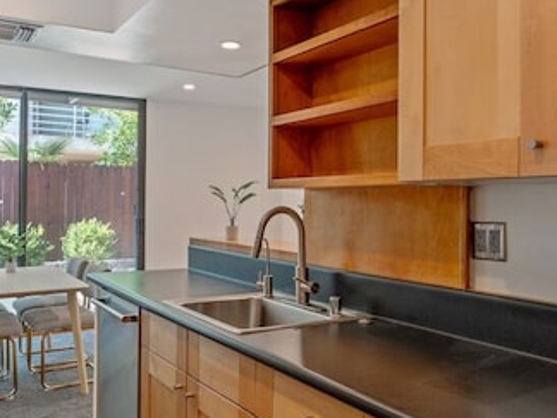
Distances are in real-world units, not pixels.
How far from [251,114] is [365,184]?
4746 mm

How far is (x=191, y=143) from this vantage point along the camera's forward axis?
6056 millimetres

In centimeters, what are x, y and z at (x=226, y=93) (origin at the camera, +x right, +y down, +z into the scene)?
(-52, -113, 545)

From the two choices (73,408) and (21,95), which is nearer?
(73,408)

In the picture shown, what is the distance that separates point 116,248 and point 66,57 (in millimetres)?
2262

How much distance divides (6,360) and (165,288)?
224 centimetres

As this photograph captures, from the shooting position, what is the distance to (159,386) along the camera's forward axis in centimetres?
227

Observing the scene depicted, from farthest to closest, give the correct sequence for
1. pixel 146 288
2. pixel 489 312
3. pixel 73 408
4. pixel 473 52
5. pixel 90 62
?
pixel 90 62 > pixel 73 408 > pixel 146 288 > pixel 489 312 > pixel 473 52

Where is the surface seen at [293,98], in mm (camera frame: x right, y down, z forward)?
(59, -469, 2386)

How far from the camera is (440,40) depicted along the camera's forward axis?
151 centimetres

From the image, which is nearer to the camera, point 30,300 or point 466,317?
point 466,317

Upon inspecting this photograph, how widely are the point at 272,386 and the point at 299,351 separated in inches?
4.8

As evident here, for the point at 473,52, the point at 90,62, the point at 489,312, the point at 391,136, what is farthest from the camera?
the point at 90,62

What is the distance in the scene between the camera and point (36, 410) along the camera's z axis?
3459 mm

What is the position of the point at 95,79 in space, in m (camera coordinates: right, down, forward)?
(-1.58, -1.11, 4.75)

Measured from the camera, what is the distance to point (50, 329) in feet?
12.7

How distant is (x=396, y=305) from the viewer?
1980mm

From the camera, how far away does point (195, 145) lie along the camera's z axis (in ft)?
19.9

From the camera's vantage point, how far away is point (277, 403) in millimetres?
1577

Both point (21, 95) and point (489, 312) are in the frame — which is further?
point (21, 95)

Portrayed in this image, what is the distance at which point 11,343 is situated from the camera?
386 centimetres

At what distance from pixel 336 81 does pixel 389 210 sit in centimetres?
61

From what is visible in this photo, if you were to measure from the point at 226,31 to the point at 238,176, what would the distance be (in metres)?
3.63
